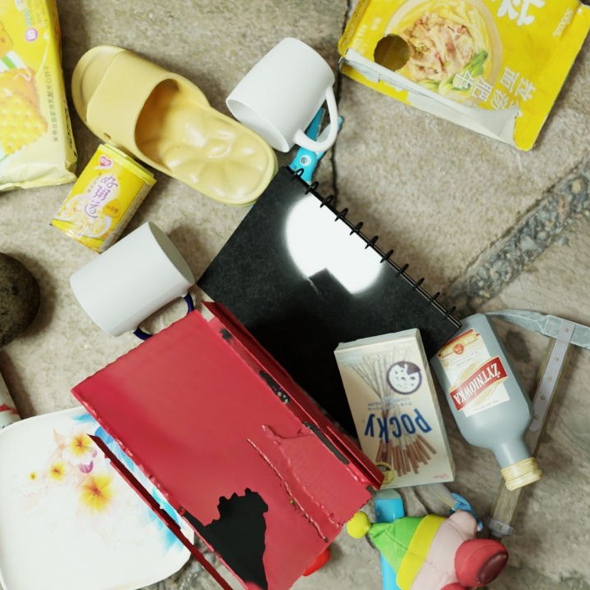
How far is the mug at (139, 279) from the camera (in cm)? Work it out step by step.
Edges: (86, 314), (178, 250)
Real span ≈ 11.5 cm
Span in the image = √((178 − 86)² + (314 − 250)²) = 112 px
Focal length ≈ 750 px
Distance = focal length × real span / span in the image = 750 × 11.5 / 112 = 77.0 cm
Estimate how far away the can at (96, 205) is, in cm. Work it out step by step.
Edges: (130, 156), (77, 241)
Real span ≈ 10.5 cm
Span in the image = √((130 − 77)² + (241 − 156)²) = 100 px
Distance = focal length × real span / span in the image = 750 × 10.5 / 100 = 78.8 cm
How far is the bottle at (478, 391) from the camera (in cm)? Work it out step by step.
Edges: (461, 320), (540, 478)
Real span ≈ 16.7 cm
Span in the image = √((540 − 461)² + (478 − 320)²) = 177 px
Distance = focal length × real span / span in the image = 750 × 16.7 / 177 = 70.8 cm
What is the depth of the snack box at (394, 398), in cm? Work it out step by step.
Edges: (377, 335), (417, 485)
Real span ≈ 14.9 cm
Span in the image = √((417 − 377)² + (485 − 335)²) = 155 px
Distance = focal length × real span / span in the image = 750 × 14.9 / 155 = 72.1 cm
